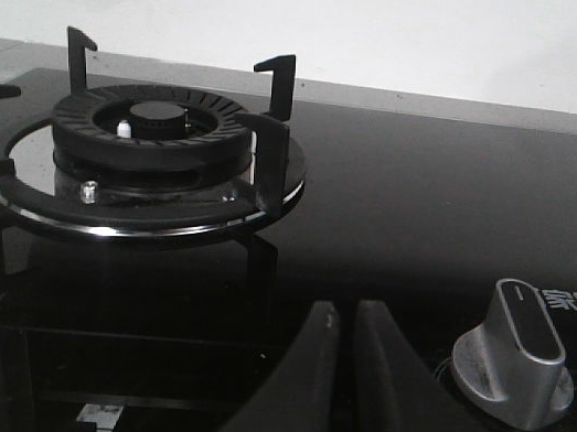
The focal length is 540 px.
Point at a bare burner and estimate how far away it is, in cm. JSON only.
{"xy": [151, 137], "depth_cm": 30.4}
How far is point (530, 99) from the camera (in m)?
0.602
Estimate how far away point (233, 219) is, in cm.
27.7
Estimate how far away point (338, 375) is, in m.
0.118
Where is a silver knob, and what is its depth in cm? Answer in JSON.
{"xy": [515, 352], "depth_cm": 17.3}
